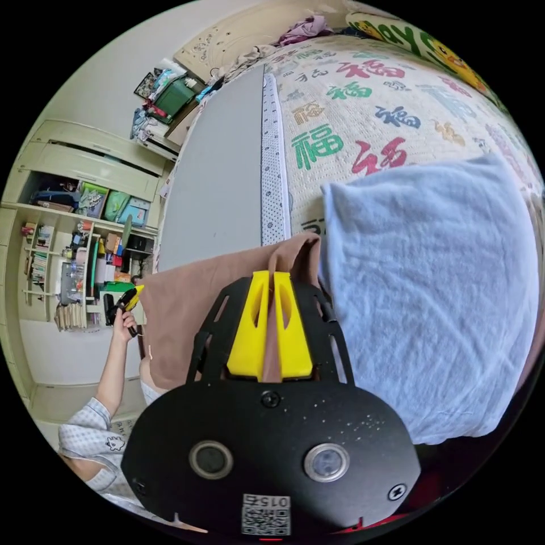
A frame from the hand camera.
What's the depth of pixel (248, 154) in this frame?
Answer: Approx. 28.1 centimetres
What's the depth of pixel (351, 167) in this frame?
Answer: Approx. 18.0 centimetres
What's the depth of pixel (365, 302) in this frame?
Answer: Approx. 13.5 centimetres
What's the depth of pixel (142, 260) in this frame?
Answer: Approx. 178.0 centimetres
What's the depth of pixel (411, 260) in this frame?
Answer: Approx. 10.4 centimetres
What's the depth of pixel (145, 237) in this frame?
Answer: Approx. 151.5 centimetres
